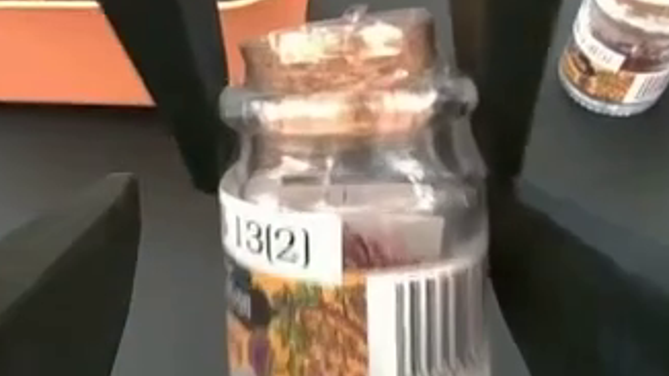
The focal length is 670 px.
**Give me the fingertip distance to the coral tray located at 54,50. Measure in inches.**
6.9

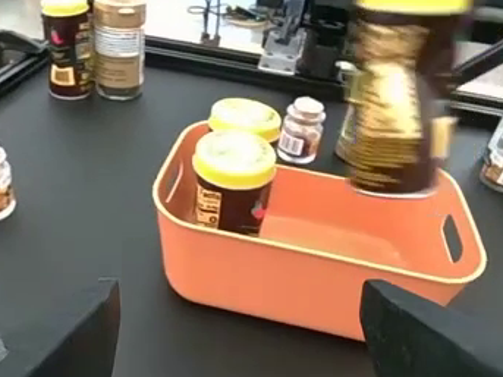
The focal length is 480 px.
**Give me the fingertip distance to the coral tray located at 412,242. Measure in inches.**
12.1

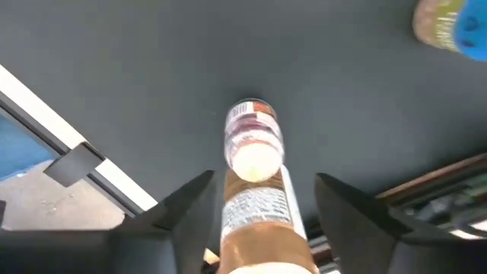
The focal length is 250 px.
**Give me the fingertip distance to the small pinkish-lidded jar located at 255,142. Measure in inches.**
1.9

